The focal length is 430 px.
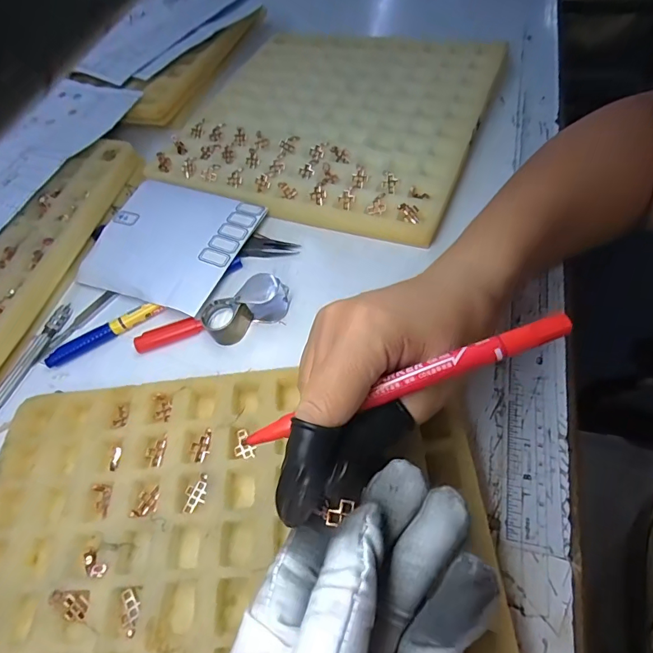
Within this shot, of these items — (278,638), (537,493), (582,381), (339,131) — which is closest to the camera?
(278,638)

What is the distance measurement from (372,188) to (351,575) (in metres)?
0.27

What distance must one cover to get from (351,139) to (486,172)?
0.12 meters

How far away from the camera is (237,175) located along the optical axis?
14.23 inches

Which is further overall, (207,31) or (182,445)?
(207,31)

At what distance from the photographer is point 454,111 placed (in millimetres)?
372

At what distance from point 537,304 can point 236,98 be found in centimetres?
35.6

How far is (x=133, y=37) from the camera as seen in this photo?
465 mm

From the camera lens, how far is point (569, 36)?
102.7 centimetres

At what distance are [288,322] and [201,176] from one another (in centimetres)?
16.7

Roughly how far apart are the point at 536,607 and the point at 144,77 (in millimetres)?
513

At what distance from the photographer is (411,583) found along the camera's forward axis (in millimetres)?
152

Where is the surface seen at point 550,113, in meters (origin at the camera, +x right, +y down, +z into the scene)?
(0.195, -0.185, 0.375)

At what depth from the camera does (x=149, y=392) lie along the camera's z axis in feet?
0.85

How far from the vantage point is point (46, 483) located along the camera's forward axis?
0.24m

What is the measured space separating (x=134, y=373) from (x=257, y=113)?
0.910 ft

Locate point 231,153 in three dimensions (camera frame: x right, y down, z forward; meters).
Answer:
(-0.084, -0.152, 0.380)

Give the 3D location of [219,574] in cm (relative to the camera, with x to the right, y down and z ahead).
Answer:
(-4.9, 11.5, 19.9)

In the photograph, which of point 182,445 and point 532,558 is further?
point 182,445

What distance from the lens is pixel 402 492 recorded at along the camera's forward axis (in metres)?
0.16

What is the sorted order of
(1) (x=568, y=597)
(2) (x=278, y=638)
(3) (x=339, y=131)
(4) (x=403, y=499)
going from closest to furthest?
(2) (x=278, y=638)
(4) (x=403, y=499)
(1) (x=568, y=597)
(3) (x=339, y=131)

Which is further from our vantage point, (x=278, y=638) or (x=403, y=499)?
(x=403, y=499)

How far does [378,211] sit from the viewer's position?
0.32 meters
